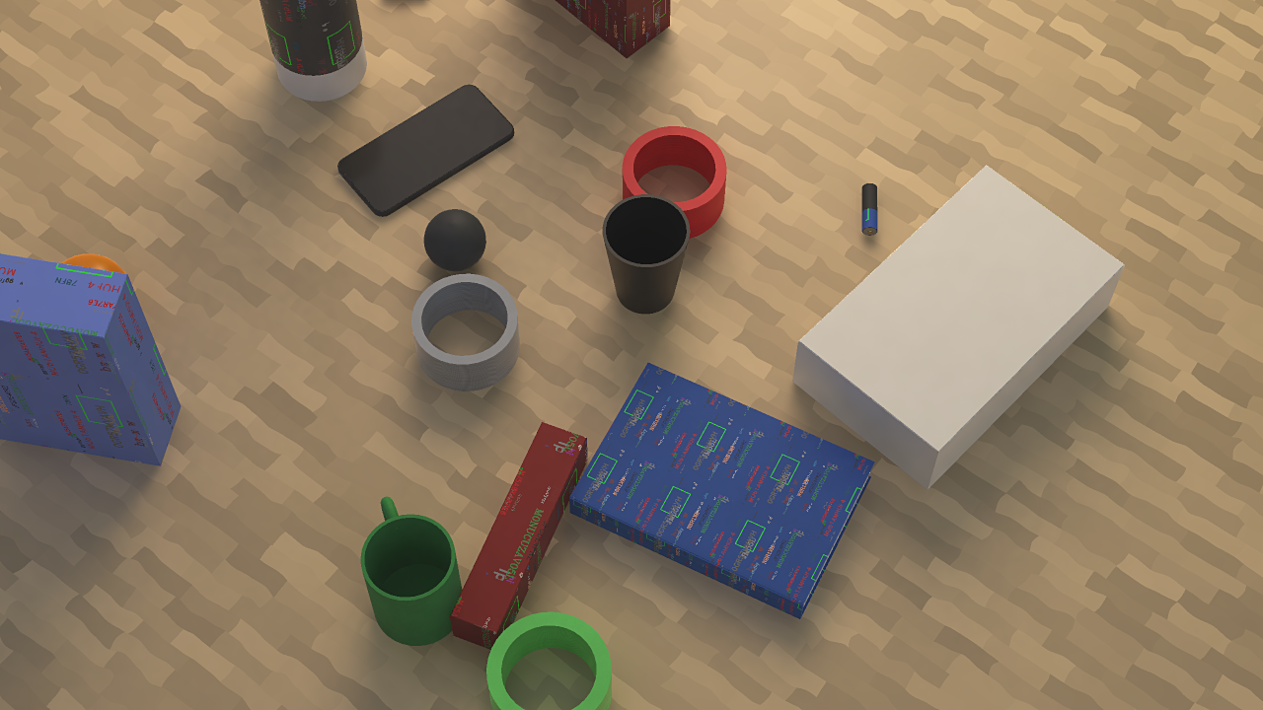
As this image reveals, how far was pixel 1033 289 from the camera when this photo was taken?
174.0cm

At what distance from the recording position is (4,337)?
157.3 centimetres

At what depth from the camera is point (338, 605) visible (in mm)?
1667

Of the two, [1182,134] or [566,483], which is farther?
[1182,134]

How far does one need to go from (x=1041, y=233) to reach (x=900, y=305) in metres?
0.15

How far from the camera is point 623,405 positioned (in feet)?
5.67

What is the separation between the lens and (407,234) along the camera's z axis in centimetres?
185.4

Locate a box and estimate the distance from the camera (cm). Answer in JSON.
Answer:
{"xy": [519, 535], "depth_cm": 165.2}

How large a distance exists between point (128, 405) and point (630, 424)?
42.0 centimetres

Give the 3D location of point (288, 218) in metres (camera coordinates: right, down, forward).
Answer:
(-0.320, -0.128, 1.863)

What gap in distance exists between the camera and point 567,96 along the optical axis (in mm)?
1935

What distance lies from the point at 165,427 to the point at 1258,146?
105.2 cm

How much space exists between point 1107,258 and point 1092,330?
0.08 m

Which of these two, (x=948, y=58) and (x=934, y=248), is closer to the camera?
(x=934, y=248)

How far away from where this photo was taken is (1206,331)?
1.80 metres

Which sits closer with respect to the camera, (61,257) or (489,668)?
(489,668)

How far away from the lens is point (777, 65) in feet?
6.41

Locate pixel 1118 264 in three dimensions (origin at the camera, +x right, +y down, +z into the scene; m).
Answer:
(0.428, -0.079, 1.753)
